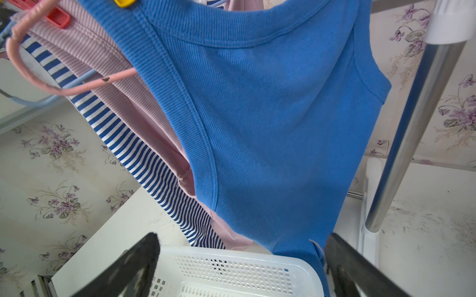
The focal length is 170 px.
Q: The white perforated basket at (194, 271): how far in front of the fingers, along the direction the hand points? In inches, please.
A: 6.1 inches forward.
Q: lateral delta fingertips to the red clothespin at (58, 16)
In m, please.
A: 0.140 metres left or so.
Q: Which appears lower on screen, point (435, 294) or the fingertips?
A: Point (435, 294) is lower in the photo.
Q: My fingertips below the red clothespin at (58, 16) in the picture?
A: Yes.
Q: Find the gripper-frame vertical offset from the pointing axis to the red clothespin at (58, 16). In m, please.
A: You'd move 0.114 metres up.
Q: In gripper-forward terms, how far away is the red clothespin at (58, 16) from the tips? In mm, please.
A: That'd be 91 millimetres.
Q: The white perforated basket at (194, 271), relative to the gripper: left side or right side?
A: Left for the white perforated basket at (194, 271).
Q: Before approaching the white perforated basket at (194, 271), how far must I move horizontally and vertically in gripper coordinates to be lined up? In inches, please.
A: Shift 4.1 inches left and 12.2 inches down.
